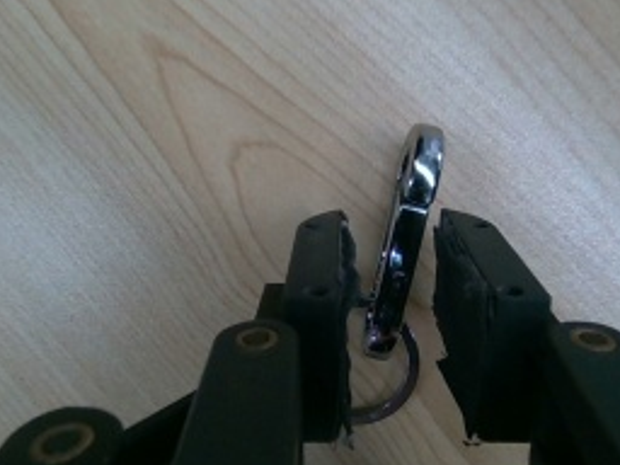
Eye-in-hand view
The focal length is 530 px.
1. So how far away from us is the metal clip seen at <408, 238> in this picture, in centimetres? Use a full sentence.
The distance from the camera to the metal clip seen at <408, 238> is 8.2 cm.
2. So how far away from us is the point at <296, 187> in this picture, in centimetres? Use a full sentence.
The distance from the camera to the point at <296, 187> is 12.0 cm.
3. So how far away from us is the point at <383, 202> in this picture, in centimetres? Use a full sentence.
The distance from the camera to the point at <383, 202> is 11.9 cm.
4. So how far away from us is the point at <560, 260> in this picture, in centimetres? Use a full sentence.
The distance from the camera to the point at <560, 260> is 11.5 cm.
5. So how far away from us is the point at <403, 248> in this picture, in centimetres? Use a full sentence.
The distance from the camera to the point at <403, 248> is 8.3 cm.
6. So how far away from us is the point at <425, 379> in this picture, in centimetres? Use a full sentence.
The distance from the camera to the point at <425, 379> is 11.8 cm.
